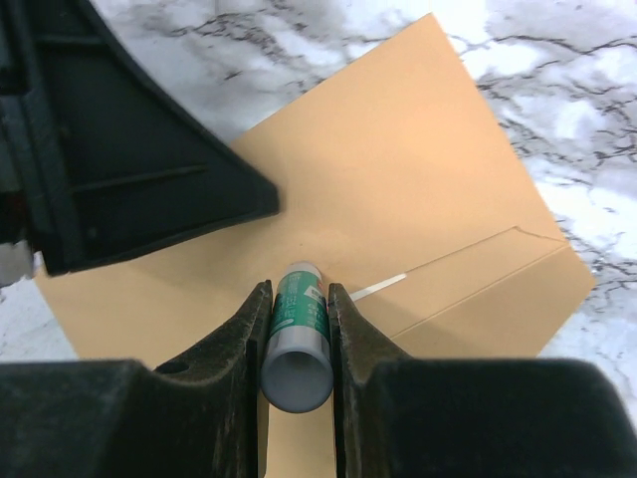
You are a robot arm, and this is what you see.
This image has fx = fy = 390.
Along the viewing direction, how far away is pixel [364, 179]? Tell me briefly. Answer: Measured from the camera, pixel [364, 179] is 16.6 centimetres away.
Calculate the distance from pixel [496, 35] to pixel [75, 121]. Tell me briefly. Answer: Between pixel [496, 35] and pixel [75, 121], the distance is 15.7 centimetres.
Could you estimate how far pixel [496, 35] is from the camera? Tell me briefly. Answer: Pixel [496, 35] lies at roughly 15.7 centimetres from the camera.
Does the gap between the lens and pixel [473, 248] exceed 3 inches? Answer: yes
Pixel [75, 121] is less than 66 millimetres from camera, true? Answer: no
